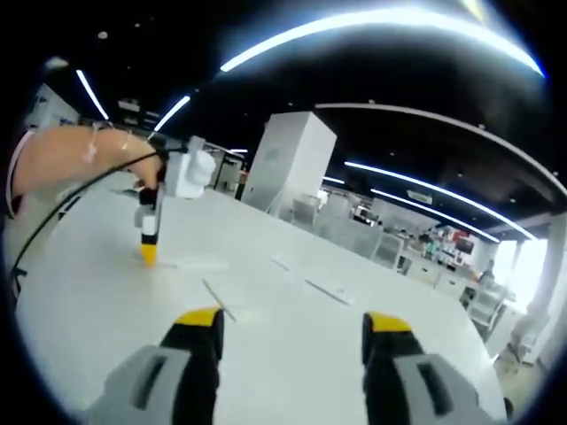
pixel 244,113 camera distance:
361 centimeters.
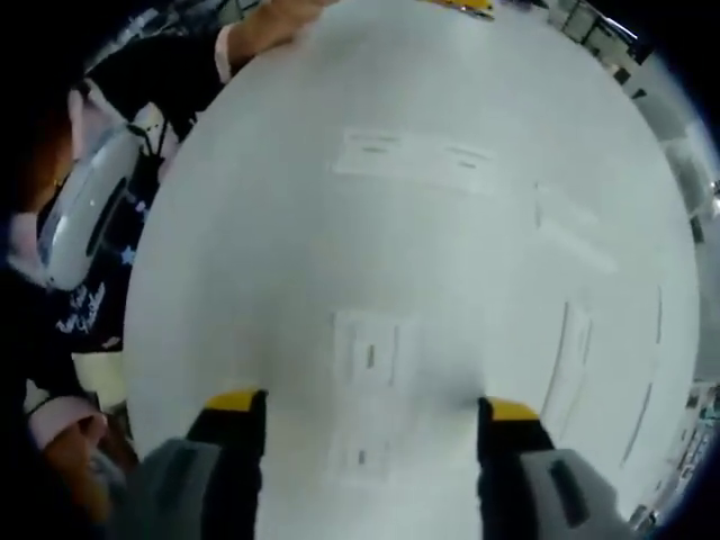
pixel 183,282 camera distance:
12 centimeters.
